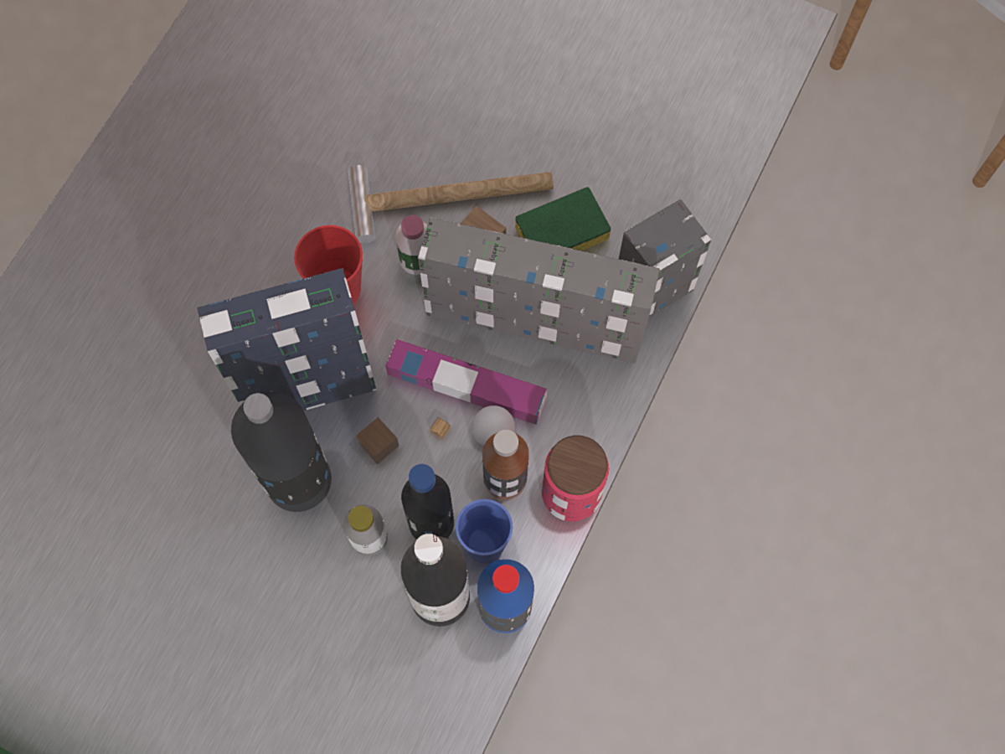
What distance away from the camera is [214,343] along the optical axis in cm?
148.4

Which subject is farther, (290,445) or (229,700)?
(229,700)

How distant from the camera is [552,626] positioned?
232.6cm

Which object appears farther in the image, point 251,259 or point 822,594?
point 822,594

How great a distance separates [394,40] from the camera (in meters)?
1.950

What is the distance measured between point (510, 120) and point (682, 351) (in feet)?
2.483

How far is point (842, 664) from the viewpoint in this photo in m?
2.305

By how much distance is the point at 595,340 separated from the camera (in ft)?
5.701

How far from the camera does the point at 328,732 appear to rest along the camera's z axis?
161.7 centimetres

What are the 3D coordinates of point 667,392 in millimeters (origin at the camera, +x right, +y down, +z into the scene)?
(314, 29, 2473)

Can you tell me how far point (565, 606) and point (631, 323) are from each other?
0.835 metres

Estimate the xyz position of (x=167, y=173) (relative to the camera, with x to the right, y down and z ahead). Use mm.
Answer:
(-481, -292, 1875)

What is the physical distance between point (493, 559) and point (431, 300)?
355mm

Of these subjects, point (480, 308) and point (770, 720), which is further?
point (770, 720)

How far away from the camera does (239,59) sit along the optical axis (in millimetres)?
1939

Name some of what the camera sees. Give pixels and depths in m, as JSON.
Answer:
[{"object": "jar", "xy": [574, 477], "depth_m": 1.577}, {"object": "block", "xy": [440, 428], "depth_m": 1.728}]

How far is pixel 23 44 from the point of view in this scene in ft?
8.939

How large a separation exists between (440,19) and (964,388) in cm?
123.3
